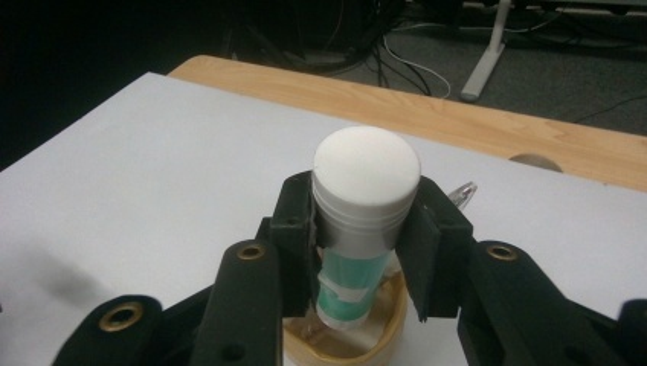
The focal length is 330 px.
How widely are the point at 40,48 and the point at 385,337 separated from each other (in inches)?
43.12

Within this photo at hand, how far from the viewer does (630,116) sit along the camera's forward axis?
44.85 inches

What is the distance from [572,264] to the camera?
0.756 feet

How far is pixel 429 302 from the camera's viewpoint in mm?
80

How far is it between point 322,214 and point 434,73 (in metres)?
1.55

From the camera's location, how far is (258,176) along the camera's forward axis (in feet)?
1.10

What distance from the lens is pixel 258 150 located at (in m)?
0.36

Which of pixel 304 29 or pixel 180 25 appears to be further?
pixel 304 29

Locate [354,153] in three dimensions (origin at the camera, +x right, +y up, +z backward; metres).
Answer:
(0.009, 0.008, -0.089)

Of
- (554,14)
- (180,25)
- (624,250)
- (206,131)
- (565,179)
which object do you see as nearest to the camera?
(624,250)

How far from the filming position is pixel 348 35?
1.49 metres

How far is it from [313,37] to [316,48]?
0.05m

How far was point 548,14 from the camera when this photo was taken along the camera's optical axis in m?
1.59

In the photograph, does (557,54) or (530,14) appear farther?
(530,14)

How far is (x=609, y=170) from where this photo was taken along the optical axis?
11.81 inches

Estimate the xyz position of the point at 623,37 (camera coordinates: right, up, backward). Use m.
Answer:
(1.312, 0.639, -1.437)

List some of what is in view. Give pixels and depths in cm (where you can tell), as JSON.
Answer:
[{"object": "small tan paper cup", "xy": [347, 337]}, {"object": "green-and-white label", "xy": [353, 272], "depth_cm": 9.7}]

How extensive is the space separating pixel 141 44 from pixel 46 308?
41.40 inches
